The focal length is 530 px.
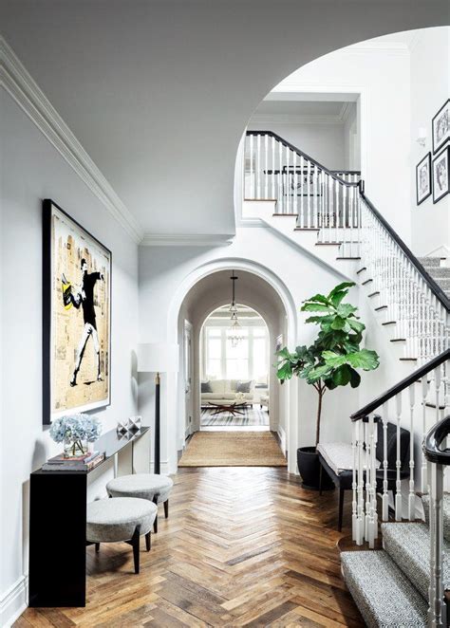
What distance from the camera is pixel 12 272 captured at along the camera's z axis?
9.16ft

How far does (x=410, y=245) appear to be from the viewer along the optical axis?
25.1 ft

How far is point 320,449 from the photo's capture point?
17.4 feet

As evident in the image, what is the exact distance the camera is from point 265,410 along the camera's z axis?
14352 mm

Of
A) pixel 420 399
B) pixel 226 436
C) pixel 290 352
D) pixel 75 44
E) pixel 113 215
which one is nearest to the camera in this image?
pixel 75 44

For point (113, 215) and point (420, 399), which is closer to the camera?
point (420, 399)

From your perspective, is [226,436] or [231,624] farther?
[226,436]

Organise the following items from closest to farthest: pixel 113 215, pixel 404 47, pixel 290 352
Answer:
pixel 113 215
pixel 290 352
pixel 404 47

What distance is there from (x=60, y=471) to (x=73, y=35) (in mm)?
2219

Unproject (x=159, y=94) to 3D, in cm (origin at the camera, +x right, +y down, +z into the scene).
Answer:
(-37, -125, 302)

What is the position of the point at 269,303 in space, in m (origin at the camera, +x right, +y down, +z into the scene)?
(0.85, -0.21, 10.25)

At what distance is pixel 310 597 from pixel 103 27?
3.14 m

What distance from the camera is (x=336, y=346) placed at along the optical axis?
5504 millimetres

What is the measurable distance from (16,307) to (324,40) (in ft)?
6.69

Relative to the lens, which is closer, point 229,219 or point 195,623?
point 195,623

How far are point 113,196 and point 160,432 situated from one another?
2.82 metres

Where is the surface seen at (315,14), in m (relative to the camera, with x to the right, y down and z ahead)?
(0.39, -1.30, 2.30)

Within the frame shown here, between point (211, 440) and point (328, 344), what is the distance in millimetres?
3978

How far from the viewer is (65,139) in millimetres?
3498

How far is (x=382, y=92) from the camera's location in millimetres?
7902

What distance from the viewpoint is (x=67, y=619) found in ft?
9.05

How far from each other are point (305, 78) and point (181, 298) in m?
4.08

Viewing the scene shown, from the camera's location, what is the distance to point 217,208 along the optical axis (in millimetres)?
5152
